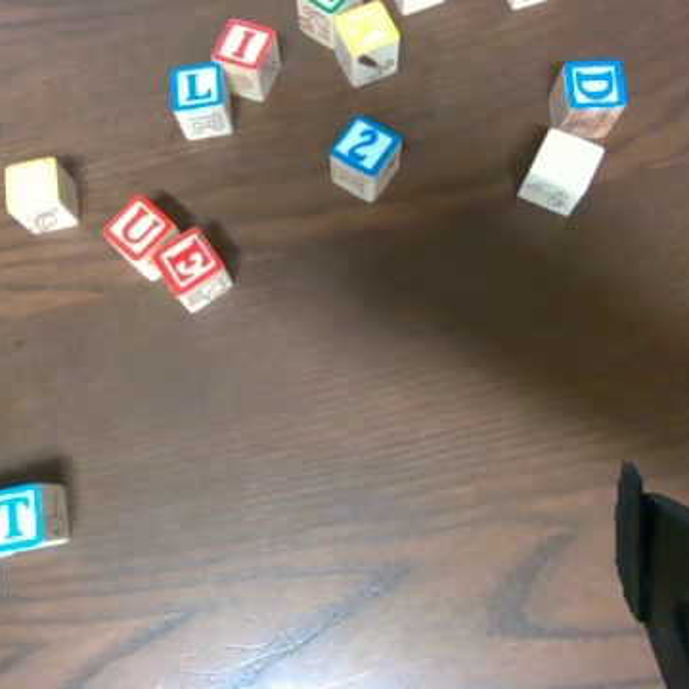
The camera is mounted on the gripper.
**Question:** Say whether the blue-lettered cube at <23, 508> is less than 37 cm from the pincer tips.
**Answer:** yes

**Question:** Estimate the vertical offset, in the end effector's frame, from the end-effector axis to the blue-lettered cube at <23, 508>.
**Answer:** 13.0 cm down

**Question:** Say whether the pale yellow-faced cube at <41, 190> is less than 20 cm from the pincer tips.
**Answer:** no

